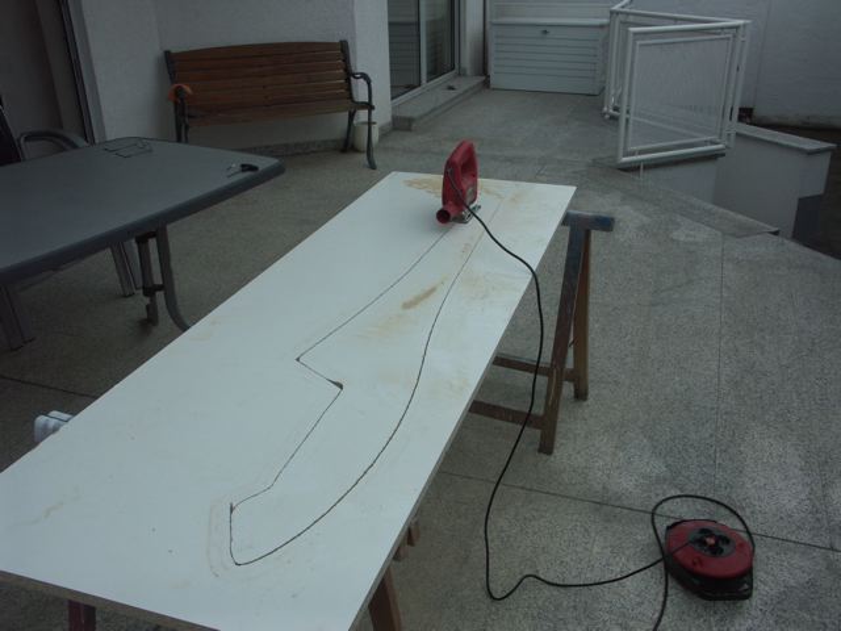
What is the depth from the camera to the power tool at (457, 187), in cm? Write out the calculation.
Edge pixels: (467, 140), (454, 222)
Physical size across the line of sight ≈ 23.0 cm
Size in the image = √((467 - 454)² + (222 - 140)²) = 83 px
Focal length ≈ 780 px
Depth = focal length × physical size / size in the image = 780 × 23.0 / 83 = 216.1 cm
